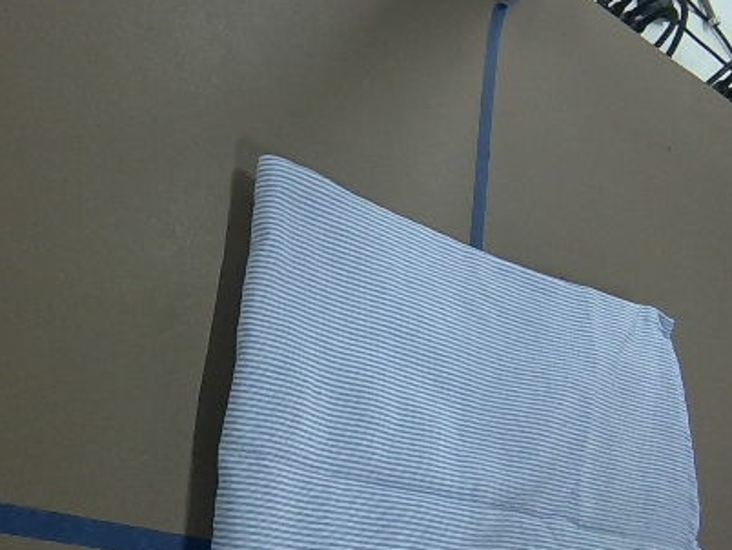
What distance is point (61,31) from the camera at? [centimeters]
33.8 centimeters
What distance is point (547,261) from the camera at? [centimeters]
51.3 centimeters
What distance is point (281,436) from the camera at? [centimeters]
35.7 centimeters
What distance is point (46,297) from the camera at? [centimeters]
31.2 centimeters
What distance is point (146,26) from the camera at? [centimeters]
36.5 centimeters
